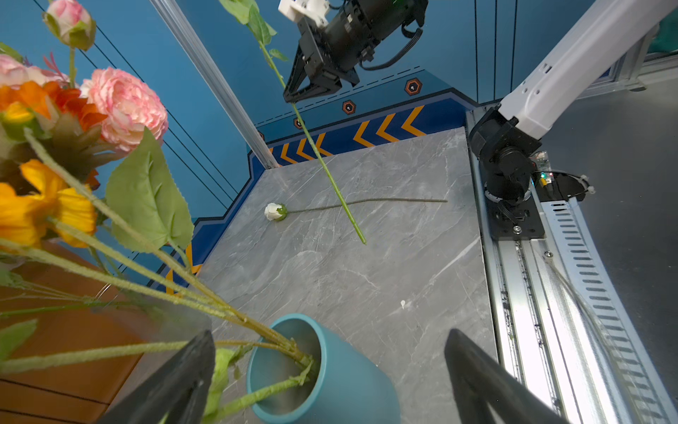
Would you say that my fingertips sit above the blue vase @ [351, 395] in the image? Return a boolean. true
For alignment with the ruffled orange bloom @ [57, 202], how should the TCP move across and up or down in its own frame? 16.9 centimetres to the left, 2.4 centimetres up
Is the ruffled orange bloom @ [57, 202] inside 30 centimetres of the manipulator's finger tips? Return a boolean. true
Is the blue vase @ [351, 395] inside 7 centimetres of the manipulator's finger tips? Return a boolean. false
